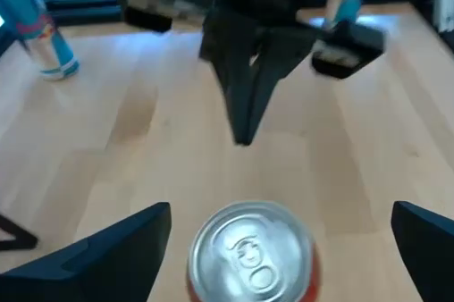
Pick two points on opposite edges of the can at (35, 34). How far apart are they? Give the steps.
True span ≈ 5.0 cm
Edges: (21, 44), (53, 22)
Span in pixels = √((53 − 21)² + (44 − 22)²) = 39 px
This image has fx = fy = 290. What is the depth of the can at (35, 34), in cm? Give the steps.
Distance from the camera = focal length × true span ÷ span in pixels = 290 × 5.0 ÷ 39 = 37.2 cm
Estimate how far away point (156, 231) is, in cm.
9.4
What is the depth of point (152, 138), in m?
0.345
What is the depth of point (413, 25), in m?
0.471
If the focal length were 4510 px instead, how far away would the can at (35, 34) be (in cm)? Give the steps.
Distance from the camera = focal length × true span ÷ span in pixels = 4510 × 5.0 ÷ 39 = 578.2 cm
